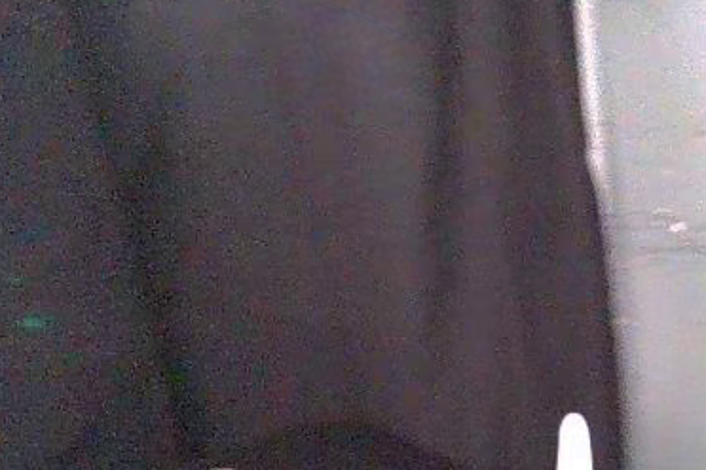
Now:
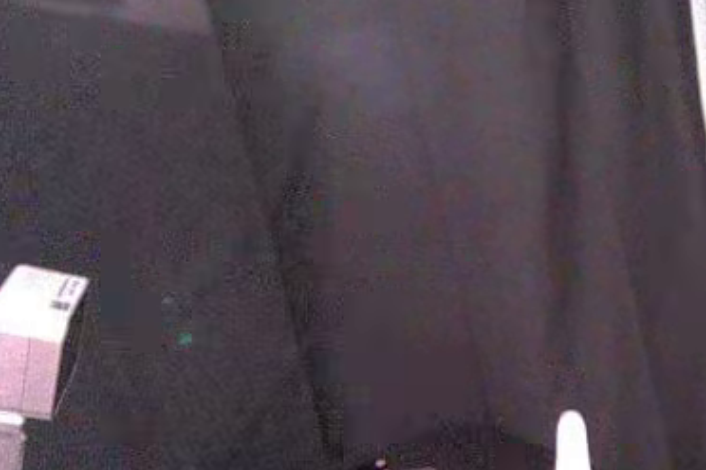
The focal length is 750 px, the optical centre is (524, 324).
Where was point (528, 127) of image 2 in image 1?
[407, 115]
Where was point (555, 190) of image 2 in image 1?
[434, 181]
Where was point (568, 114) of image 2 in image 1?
[449, 103]
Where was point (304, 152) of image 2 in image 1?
[160, 126]
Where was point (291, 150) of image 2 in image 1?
[145, 123]
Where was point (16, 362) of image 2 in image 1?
out of view
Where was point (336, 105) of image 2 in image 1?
[198, 77]
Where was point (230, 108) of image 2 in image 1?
[73, 72]
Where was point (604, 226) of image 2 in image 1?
[484, 220]
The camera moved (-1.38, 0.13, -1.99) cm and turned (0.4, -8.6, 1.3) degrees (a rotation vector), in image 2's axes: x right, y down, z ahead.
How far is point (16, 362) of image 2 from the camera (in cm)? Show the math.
In image 1: out of view, so can't triangulate
Depth by eye ≈ 25.5 cm
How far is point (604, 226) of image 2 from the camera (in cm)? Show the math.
In image 1: (484, 220)
Lens distortion: small
Without the rotation = (484, 220) rotated by (-0.4, 8.6, -1.3) degrees = (595, 225)
Shift in x = 595 - 604 = -9 px, too small to triangulate
Depth by eye ≈ 87.7 cm
